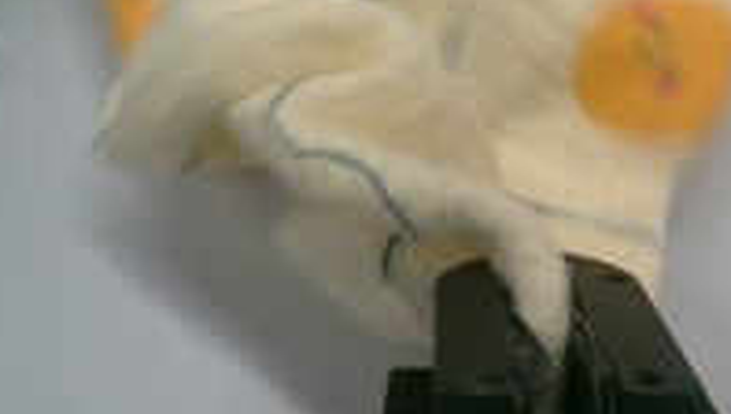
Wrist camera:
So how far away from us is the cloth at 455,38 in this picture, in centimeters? 16.6 cm
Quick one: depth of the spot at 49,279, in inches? 7.1 in
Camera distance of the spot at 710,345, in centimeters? 15.3 cm
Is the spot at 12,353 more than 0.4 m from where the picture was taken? no
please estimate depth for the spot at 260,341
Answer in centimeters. 16.5 cm
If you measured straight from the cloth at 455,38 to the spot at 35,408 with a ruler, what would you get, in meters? 0.111 m
